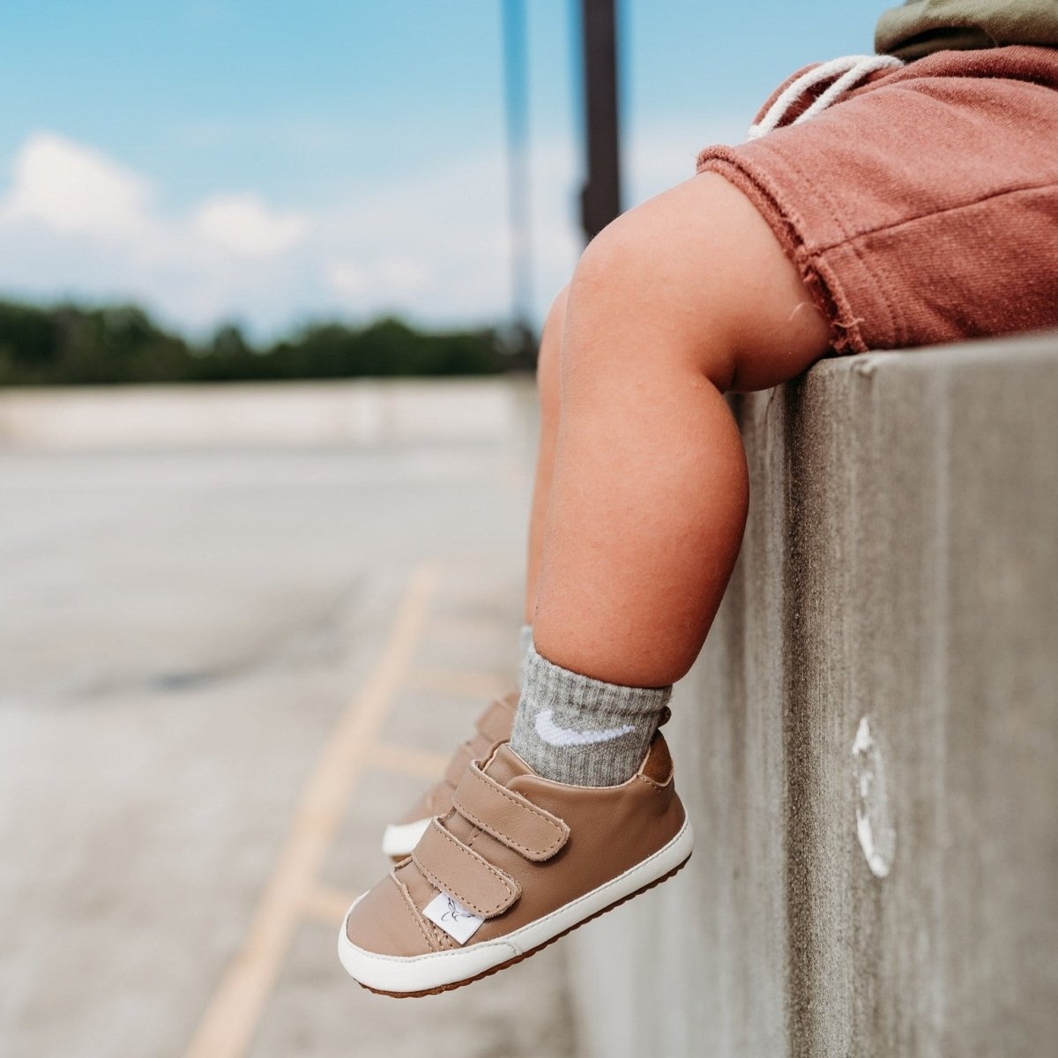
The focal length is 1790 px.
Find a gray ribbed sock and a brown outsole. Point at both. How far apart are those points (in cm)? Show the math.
Gray ribbed sock: at (583, 725), depth ≈ 60.7 cm
Brown outsole: at (528, 952), depth ≈ 62.4 cm
Offset in the image plane ≈ 8.4 cm
Depth offset = 62.4 - 60.7 = 1.7 cm
Straight-line distance = sqrt(offset in the image plane^2 + depth offset^2) = sqrt(8.4^2 + 1.7^2) = 8.6 cm
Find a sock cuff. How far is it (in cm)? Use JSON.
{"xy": [588, 691], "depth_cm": 60.3}
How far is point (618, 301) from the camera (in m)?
0.595
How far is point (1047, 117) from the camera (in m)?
0.594
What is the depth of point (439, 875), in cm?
62.3
